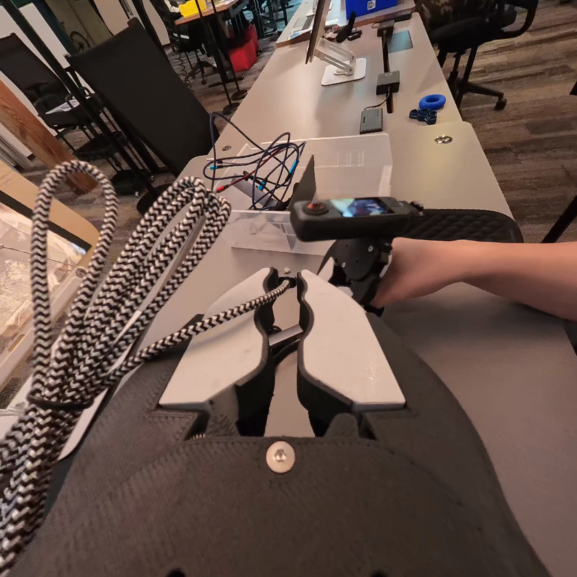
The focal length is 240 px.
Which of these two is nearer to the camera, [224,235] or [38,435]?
[38,435]

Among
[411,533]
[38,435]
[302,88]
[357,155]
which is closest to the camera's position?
[411,533]

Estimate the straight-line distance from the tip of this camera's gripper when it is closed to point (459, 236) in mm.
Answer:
351

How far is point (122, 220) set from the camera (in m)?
2.04

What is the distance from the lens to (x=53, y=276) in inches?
11.67

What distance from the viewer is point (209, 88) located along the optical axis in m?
3.59

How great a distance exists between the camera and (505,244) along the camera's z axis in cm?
26.1

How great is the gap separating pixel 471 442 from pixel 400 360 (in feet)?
0.08

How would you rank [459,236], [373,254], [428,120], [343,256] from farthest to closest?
[428,120]
[459,236]
[343,256]
[373,254]

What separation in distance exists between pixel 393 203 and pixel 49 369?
26.4cm

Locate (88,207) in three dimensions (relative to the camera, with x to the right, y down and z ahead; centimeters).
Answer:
(-189.9, -77.0, 230.2)

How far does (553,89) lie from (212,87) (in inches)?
151.33

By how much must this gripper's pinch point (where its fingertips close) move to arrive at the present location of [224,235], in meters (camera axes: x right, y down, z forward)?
(-0.122, -0.091, 0.315)

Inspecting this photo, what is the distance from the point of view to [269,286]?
0.12m

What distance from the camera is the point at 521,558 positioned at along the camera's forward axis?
41mm

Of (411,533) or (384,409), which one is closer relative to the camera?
(411,533)

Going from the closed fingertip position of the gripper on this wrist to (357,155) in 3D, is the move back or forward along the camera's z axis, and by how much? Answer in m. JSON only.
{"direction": "forward", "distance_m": 0.310}

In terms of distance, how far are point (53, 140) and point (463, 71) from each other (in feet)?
12.07

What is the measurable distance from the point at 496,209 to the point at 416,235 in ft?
0.49

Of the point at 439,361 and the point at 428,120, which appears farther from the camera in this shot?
the point at 428,120

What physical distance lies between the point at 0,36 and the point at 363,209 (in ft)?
18.41

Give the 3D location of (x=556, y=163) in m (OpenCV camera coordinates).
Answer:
(1.511, -0.706, 1.365)

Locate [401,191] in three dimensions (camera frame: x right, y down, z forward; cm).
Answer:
(22.4, -19.1, 47.7)

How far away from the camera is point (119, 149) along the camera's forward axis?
5.425ft

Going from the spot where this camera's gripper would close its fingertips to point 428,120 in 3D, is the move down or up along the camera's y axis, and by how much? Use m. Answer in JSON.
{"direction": "up", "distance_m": 0.439}

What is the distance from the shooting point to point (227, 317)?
8.7 cm

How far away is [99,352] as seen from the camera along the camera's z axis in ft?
0.23
